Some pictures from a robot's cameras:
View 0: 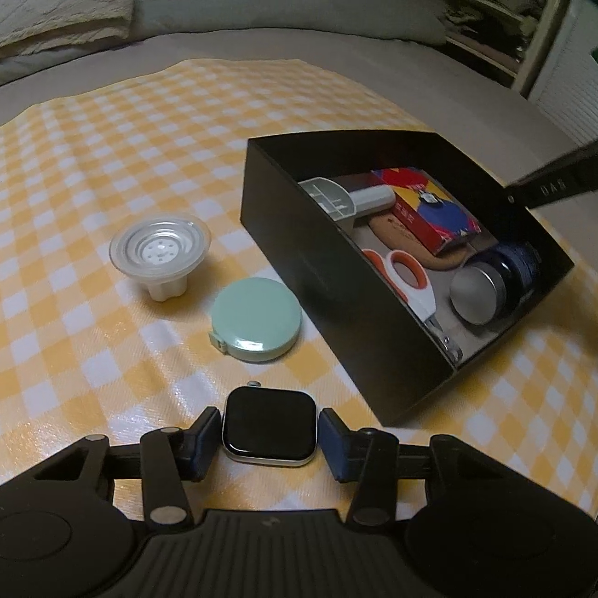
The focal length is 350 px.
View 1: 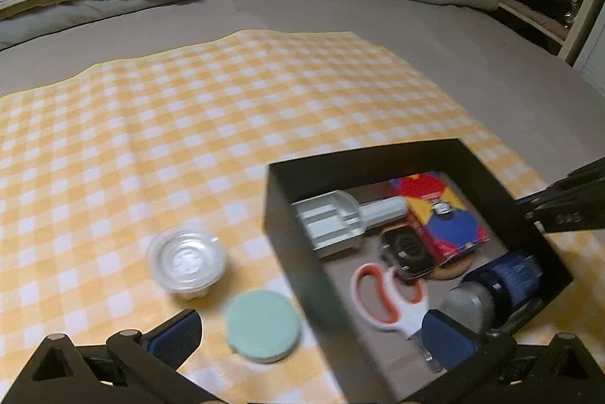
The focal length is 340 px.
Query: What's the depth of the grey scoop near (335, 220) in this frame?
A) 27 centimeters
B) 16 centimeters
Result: A
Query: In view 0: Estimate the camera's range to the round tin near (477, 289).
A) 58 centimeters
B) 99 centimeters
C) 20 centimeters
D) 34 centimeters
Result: C
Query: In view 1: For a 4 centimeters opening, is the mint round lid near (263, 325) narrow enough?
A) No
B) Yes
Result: A
